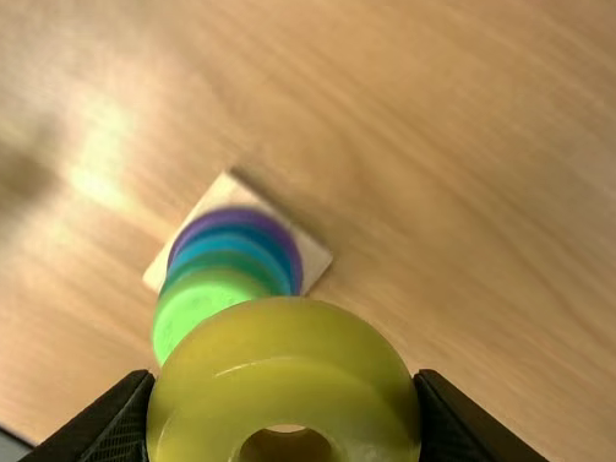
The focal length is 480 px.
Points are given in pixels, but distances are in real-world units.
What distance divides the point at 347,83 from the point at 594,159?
0.164 metres

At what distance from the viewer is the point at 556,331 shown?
330 mm

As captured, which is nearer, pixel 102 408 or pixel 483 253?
pixel 102 408

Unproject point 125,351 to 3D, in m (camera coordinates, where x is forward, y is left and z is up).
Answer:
(0.312, 0.122, -0.080)

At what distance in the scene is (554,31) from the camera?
287 mm

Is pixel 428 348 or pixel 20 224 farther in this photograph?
pixel 428 348

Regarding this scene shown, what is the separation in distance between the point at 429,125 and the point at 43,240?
0.829 feet

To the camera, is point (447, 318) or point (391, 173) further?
point (447, 318)

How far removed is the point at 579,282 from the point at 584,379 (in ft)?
0.235

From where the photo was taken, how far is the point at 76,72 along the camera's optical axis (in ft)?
0.898

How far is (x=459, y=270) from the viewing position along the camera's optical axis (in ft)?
1.036

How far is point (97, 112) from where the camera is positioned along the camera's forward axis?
0.915 ft

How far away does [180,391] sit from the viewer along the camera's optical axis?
0.080m

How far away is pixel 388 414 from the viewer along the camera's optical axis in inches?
3.26

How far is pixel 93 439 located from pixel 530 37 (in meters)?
0.311

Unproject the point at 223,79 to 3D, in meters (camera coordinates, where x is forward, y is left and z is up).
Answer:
(0.280, 0.051, 0.091)

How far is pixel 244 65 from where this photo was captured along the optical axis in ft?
0.917

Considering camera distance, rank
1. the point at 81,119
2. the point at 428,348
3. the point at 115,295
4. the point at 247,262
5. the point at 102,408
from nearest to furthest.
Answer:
the point at 102,408, the point at 247,262, the point at 81,119, the point at 115,295, the point at 428,348

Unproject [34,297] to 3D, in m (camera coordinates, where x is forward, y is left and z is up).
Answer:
(0.300, 0.178, -0.043)

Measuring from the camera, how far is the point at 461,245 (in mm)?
312

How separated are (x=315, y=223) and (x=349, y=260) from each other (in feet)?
0.108

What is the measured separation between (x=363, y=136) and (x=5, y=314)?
0.849 ft

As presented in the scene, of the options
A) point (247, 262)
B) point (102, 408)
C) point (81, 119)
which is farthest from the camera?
point (81, 119)
